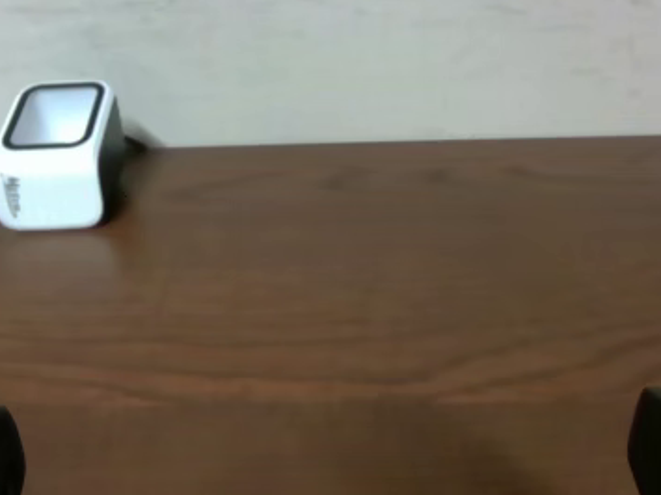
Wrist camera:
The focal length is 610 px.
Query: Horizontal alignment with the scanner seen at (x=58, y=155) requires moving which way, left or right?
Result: Going by the photo, left.
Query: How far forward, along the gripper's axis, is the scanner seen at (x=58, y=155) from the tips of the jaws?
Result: It's 0.365 m.
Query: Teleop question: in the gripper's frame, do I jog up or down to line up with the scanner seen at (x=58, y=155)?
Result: You'd move down.
